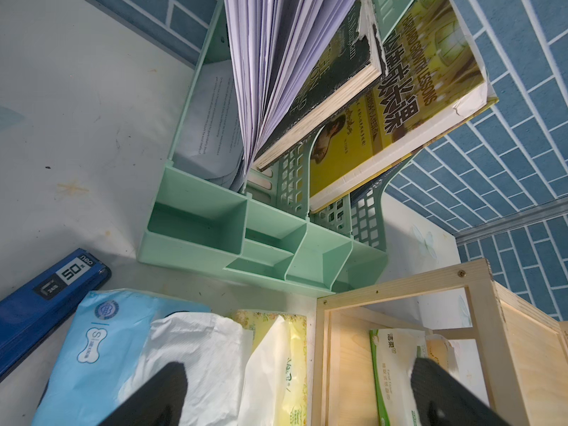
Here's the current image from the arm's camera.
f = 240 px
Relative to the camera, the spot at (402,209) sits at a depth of 642mm.
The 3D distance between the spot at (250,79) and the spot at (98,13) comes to 328mm.
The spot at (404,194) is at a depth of 669mm.
